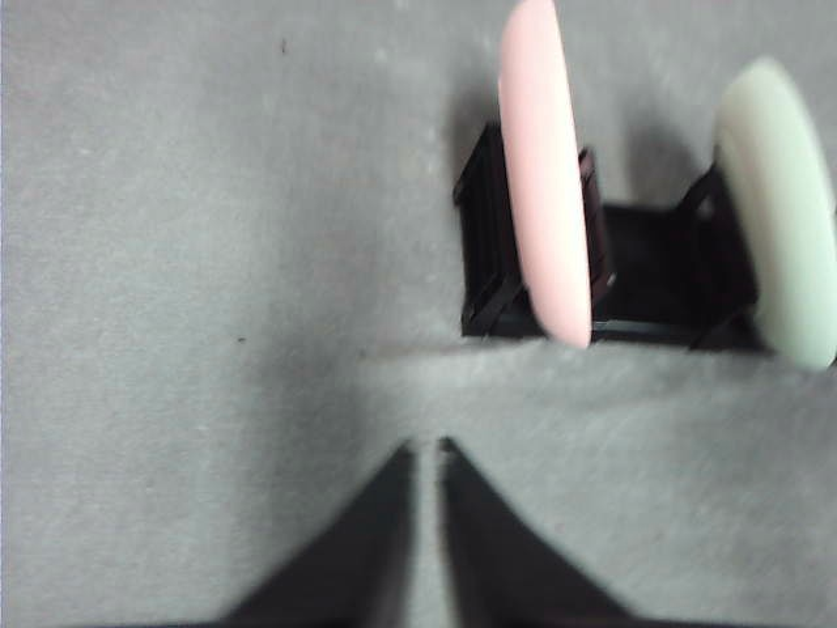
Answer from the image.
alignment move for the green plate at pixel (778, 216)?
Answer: right by 184 millimeters, up by 9 millimeters
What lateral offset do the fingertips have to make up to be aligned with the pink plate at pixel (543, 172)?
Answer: right by 50 millimeters
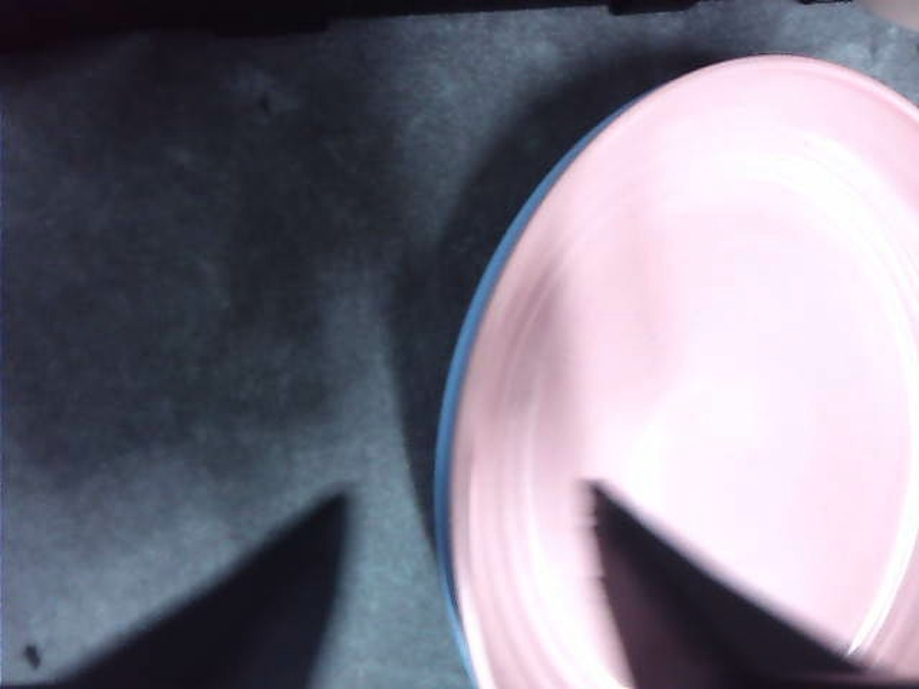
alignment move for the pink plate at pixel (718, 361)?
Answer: right by 69 millimeters, up by 2 millimeters
